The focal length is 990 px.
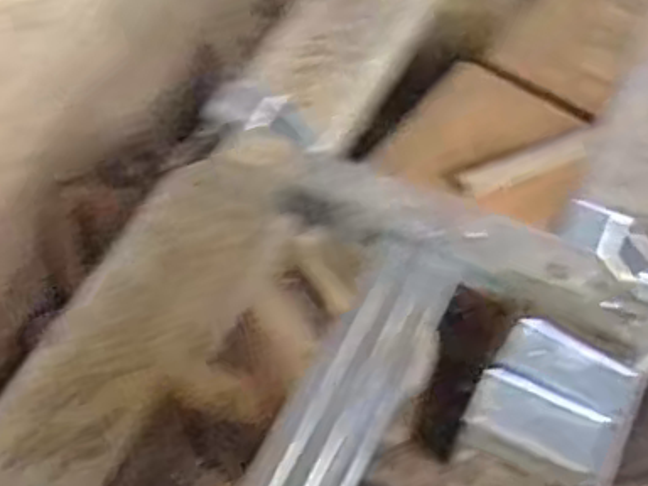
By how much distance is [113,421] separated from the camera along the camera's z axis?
2.266 ft

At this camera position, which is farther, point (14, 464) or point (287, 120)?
point (287, 120)

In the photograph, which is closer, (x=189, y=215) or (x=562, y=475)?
(x=562, y=475)

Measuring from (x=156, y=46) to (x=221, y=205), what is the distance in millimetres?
956

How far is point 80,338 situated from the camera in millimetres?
714

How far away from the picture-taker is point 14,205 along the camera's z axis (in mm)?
1594

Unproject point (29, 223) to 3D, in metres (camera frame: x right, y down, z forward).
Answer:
(-0.477, -0.031, 1.623)

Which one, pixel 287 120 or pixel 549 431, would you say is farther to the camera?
pixel 287 120

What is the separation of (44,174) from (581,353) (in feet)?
3.832

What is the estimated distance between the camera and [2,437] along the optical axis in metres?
0.682

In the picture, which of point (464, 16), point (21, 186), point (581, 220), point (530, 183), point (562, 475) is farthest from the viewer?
point (464, 16)

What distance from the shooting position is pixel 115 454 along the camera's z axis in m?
0.680

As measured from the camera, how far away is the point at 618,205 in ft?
2.532

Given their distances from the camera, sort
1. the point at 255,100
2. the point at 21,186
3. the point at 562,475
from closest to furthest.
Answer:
the point at 562,475 < the point at 255,100 < the point at 21,186

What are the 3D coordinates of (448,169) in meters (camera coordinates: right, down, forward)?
(0.192, -0.114, 1.529)

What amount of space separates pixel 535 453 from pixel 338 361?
14.5 centimetres

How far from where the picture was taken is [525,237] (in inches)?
29.05

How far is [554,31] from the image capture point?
1.644m

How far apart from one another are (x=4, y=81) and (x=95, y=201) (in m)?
0.260

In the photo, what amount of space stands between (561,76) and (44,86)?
82.7 centimetres

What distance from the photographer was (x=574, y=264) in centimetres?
71.2

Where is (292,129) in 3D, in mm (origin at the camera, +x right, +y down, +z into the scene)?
(-25, -93, 812)

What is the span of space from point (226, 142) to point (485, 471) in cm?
32.2
